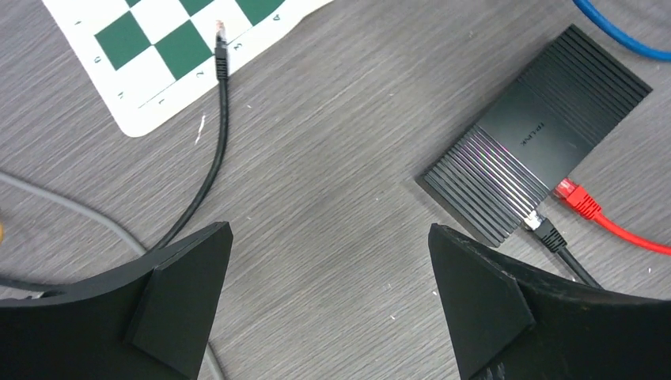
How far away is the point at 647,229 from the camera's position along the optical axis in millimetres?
232

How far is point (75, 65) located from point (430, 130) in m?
0.29

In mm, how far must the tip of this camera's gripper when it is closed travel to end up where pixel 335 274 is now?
109

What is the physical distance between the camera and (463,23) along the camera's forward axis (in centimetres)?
25.1

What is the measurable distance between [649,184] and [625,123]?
4.5cm

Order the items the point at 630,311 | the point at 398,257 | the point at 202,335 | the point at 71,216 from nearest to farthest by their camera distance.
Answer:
the point at 630,311, the point at 202,335, the point at 398,257, the point at 71,216

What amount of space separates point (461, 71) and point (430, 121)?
0.04 metres

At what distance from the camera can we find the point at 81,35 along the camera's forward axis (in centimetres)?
27.7

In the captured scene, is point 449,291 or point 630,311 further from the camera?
point 449,291

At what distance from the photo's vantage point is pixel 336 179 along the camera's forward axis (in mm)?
253

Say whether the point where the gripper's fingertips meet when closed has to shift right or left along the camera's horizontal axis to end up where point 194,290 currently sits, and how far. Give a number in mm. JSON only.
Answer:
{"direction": "left", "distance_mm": 43}

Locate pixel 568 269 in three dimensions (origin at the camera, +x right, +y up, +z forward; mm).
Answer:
(161, -55, 235)

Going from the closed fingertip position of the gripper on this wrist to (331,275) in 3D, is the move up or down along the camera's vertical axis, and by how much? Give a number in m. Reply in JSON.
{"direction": "down", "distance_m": 0.043}

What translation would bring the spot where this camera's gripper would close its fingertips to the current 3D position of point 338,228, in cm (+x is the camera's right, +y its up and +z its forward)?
(0.5, -0.9, 10.1)

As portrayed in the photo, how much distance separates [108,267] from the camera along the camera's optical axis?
265 mm

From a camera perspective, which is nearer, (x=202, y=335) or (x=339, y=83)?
(x=202, y=335)

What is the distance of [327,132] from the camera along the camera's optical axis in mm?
255

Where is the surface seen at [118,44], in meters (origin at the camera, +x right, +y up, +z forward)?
(-0.176, 0.118, 0.274)

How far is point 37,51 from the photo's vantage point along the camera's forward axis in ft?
0.92

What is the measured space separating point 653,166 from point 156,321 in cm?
30.7

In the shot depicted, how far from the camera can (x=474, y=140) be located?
22.0 centimetres

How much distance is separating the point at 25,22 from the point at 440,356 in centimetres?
42.2

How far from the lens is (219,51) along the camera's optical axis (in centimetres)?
25.2

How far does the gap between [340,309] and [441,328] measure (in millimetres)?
73

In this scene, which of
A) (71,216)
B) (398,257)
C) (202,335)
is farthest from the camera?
(71,216)

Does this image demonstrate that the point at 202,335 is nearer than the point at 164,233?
Yes

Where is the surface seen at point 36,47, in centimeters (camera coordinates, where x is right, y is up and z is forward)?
(-24.8, 11.9, 28.1)
